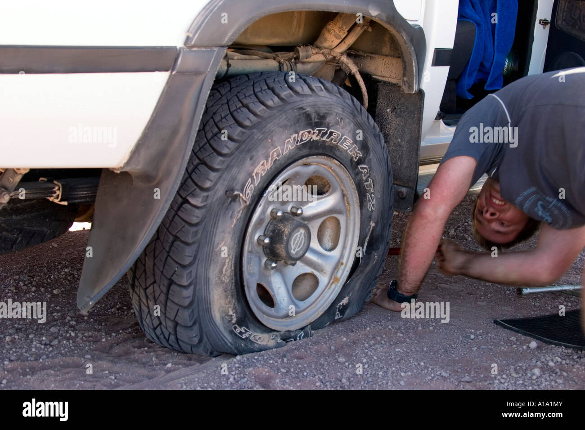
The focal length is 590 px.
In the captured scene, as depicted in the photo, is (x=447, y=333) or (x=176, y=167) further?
(x=447, y=333)

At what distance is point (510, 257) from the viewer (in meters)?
2.69

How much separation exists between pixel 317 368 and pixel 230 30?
4.08ft

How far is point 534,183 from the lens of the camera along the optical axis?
8.48 feet

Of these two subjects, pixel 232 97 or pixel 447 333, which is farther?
pixel 447 333

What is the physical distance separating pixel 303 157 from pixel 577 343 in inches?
57.4

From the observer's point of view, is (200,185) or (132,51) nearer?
(132,51)

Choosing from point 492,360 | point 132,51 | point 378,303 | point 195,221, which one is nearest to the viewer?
point 132,51

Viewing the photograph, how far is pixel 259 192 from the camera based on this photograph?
7.02ft

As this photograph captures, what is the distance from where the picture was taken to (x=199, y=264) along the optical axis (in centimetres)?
202

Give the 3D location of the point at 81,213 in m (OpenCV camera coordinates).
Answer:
(-0.86, -0.01, 2.41)

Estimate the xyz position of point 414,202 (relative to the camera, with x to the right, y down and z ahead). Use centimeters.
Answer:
(60, -6, 292)

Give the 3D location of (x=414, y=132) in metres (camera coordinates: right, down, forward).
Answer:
(0.58, -0.39, 2.84)

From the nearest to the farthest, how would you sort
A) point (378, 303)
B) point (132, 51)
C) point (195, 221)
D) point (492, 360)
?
point (132, 51)
point (195, 221)
point (492, 360)
point (378, 303)

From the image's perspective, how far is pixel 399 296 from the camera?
112 inches

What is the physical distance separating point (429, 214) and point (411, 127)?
443 millimetres

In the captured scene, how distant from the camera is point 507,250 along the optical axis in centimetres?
371

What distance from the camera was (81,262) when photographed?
3.31 metres

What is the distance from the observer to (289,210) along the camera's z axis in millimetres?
2312

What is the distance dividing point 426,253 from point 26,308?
184cm

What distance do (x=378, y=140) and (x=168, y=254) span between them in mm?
1087

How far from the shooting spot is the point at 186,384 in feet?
6.67
